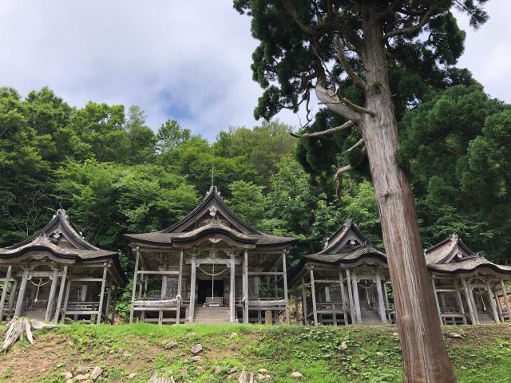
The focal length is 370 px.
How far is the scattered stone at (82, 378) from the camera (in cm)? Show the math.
Edge pixels: (75, 379), (89, 374)
Real span: about 35.3 cm
Span in pixels = sqrt((89 - 75)^2 + (379 - 374)^2) = 15 px
Distance from the camera = focal length * real span / span in pixels = 370 * 35.3 / 15 = 870.7 cm
